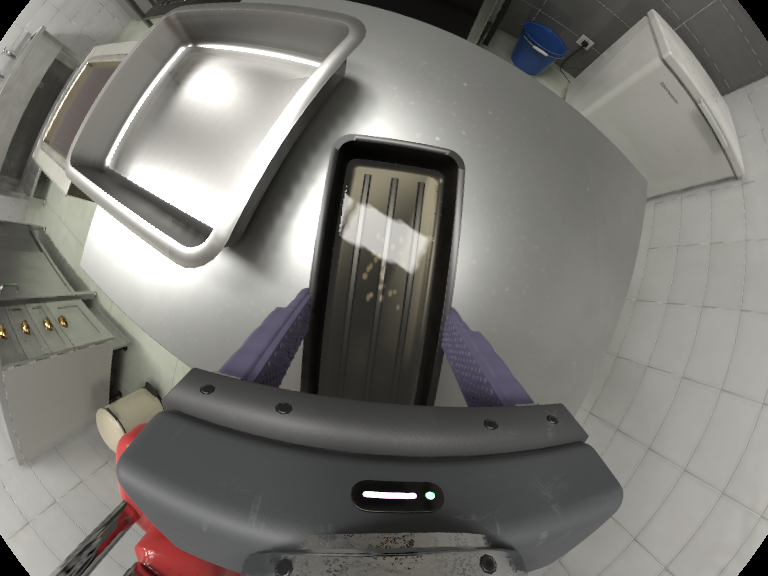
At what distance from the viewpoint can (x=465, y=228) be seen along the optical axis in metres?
0.240

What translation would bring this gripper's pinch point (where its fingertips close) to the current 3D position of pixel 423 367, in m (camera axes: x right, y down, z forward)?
(0.036, 0.045, 0.004)

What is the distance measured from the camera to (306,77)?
0.223 m

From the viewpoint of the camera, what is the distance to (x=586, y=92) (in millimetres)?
848

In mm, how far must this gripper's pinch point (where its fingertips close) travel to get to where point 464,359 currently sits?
83

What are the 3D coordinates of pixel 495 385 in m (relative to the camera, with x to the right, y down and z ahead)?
(0.049, 0.043, 0.109)

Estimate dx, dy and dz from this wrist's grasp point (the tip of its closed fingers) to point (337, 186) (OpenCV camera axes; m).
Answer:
(-0.030, -0.095, -0.012)

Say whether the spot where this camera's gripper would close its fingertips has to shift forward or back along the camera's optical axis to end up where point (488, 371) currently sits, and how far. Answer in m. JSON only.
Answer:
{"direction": "back", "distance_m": 0.088}

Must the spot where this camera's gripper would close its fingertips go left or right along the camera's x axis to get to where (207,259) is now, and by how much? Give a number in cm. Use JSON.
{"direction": "left", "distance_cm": 11.9}

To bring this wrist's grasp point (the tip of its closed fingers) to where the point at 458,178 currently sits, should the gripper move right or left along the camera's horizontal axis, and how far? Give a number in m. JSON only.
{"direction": "right", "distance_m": 0.060}

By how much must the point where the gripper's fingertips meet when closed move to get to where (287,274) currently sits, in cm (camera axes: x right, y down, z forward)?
(-8.0, -3.0, 2.5)

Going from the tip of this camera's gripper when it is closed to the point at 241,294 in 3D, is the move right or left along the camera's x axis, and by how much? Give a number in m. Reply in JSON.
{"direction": "left", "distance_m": 0.126}

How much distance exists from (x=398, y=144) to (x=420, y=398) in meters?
0.197

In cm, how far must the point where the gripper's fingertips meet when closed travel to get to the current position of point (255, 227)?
13.6

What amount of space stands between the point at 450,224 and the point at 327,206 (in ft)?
0.294

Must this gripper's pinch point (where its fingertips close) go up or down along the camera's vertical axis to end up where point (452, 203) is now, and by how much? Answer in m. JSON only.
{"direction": "up", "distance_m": 0.081}

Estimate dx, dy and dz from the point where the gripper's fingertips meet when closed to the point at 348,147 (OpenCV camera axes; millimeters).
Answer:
(-22, -126, -17)

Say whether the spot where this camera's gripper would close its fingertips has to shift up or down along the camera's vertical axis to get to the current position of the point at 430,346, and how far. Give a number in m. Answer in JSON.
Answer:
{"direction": "down", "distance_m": 0.026}

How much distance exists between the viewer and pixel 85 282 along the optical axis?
0.992 m

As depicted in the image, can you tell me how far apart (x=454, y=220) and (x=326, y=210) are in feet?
0.299
